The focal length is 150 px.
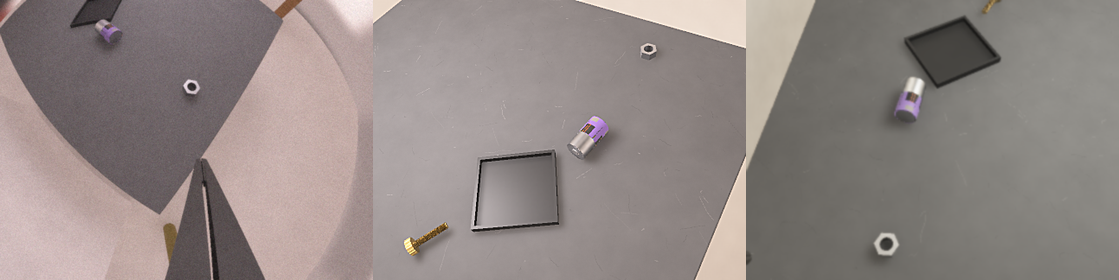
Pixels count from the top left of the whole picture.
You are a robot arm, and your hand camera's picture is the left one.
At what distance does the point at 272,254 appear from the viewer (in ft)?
3.625

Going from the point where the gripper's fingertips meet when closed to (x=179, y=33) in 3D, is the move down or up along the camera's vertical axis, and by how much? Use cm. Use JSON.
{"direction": "up", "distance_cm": 24.6}

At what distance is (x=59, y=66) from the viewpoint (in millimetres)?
193

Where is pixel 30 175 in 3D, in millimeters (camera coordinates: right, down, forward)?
(-589, 133, 305)

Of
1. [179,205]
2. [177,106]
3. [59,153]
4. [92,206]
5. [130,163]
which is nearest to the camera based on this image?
[130,163]

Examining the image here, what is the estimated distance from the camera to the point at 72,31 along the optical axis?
200mm

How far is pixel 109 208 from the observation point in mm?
607

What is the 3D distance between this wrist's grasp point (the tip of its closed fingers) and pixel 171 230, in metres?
0.893

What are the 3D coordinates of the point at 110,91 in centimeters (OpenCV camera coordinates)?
(-13.1, -8.2, 21.8)

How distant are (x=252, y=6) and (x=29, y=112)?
4.748ft

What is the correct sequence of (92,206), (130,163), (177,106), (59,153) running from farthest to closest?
1. (59,153)
2. (92,206)
3. (177,106)
4. (130,163)

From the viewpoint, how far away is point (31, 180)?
290mm

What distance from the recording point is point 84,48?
0.208m

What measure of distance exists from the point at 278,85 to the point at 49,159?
6.352 ft

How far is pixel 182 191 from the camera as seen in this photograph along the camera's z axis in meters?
0.950

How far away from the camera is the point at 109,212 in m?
0.577

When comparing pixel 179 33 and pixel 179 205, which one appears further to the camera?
pixel 179 205

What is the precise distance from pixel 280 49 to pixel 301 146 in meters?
1.242

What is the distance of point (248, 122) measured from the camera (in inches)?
43.37

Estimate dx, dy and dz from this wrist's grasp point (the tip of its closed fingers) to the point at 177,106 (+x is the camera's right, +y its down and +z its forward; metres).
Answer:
(-0.027, -0.074, 0.120)

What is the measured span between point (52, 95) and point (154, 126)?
22.5cm

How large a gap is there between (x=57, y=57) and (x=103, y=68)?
13.7 centimetres

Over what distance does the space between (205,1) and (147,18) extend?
194 millimetres

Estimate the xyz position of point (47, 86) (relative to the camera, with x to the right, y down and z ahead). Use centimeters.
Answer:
(-28.5, -11.0, 18.6)
